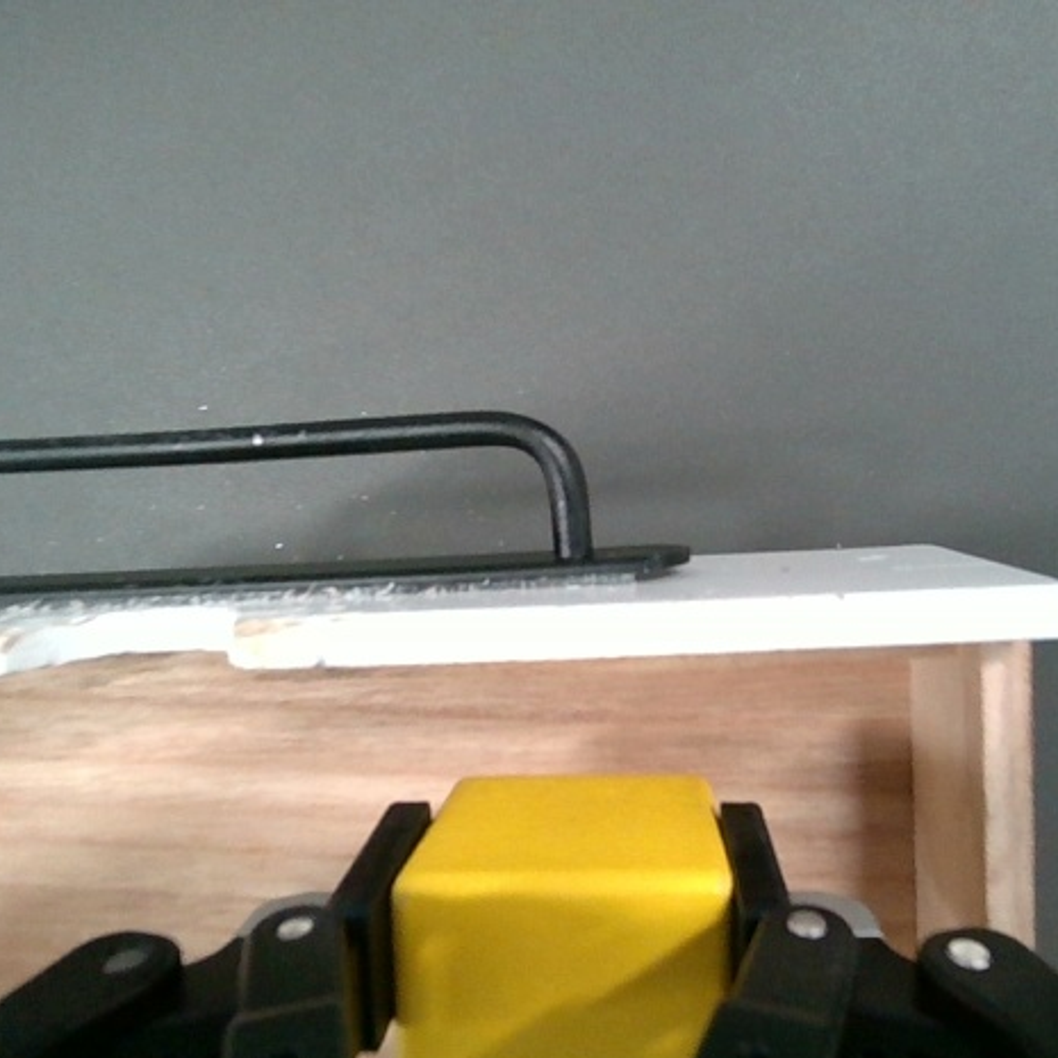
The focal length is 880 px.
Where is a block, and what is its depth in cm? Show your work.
Location: (558, 904)
Edges: (397, 933), (726, 933)
Apparent size = 726 - 397 = 329 px
Actual size ≈ 4.9 cm
Distance from the camera = focal length × actual size / apparent size = 880 × 4.9 / 329 = 13.1 cm
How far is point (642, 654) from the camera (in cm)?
15.1
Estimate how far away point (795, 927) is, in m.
0.115
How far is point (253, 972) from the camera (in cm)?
10.6
